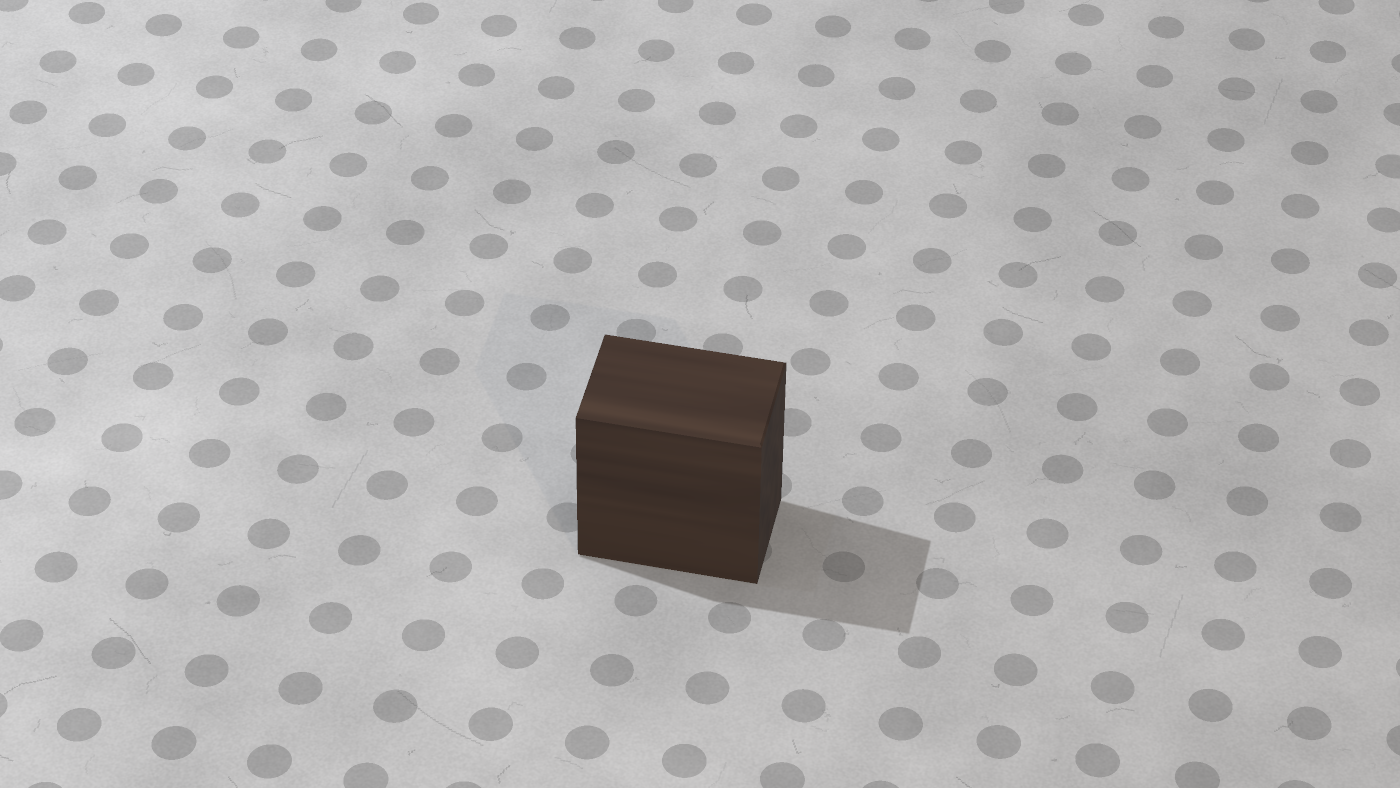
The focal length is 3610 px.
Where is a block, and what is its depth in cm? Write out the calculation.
Pixel: (680, 458)
Edge pixels: (661, 567), (695, 349)
Apparent size = √((695 − 661)² + (567 − 349)²) = 221 px
Physical size ≈ 5.1 cm
Depth = focal length × physical size ÷ apparent size = 3610 × 5.1 ÷ 221 = 83.3 cm
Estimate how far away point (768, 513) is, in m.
0.821
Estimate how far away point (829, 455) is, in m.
0.852
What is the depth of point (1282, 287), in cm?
89.7
